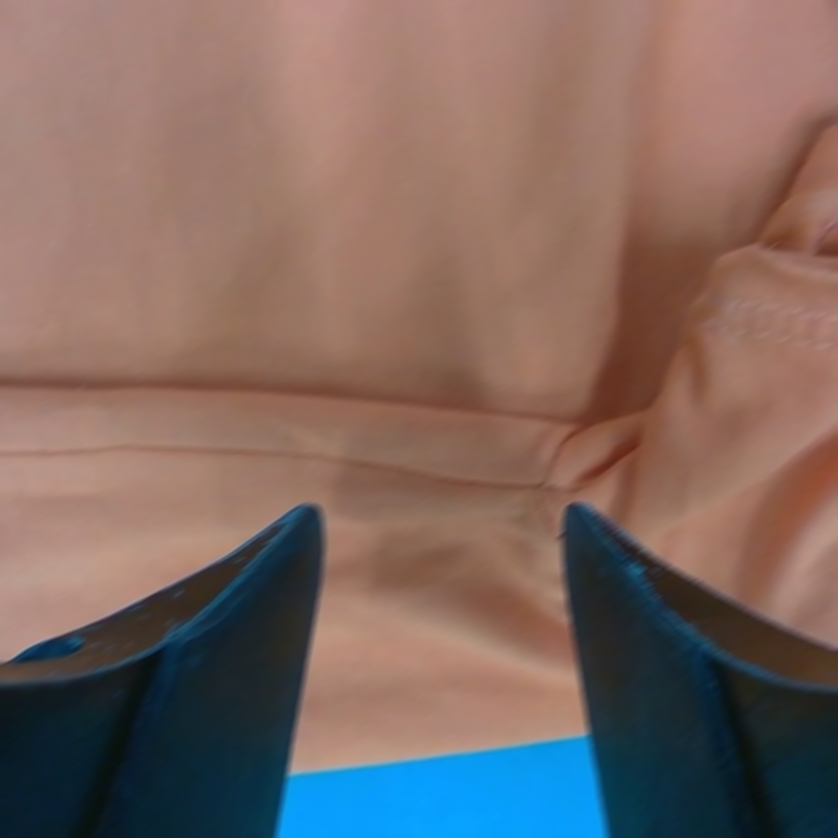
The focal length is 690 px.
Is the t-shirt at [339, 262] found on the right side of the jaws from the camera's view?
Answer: no
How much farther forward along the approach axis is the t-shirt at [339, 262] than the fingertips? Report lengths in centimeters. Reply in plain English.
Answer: Roughly 4.7 centimetres.
